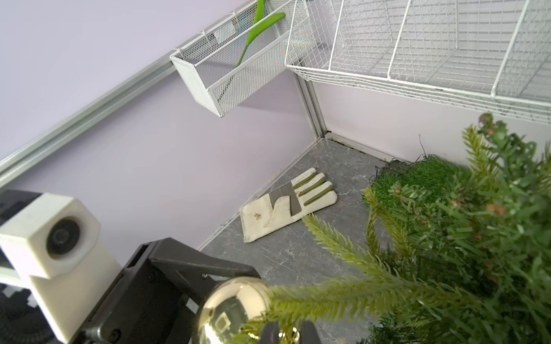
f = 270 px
Give the depth of the spot at pixel (170, 208) relative to the camera. Round it. Answer: approximately 67 cm
ok so the spot at pixel (303, 17) and the spot at pixel (256, 110), which one is further away from the camera in this shot Answer: the spot at pixel (256, 110)
Please give distance of the spot at pixel (366, 183) from the spot at pixel (341, 141). Round it. Answer: approximately 19 cm
Which has the lower depth value, the spot at pixel (341, 141) or the spot at pixel (210, 317)? Answer: the spot at pixel (210, 317)
ok so the spot at pixel (171, 327) and the spot at pixel (366, 183), which one is further away from the camera in this shot Answer: the spot at pixel (366, 183)
Between the spot at pixel (170, 208) and the spot at pixel (210, 317), what's the distance? Round it. Answer: approximately 58 cm
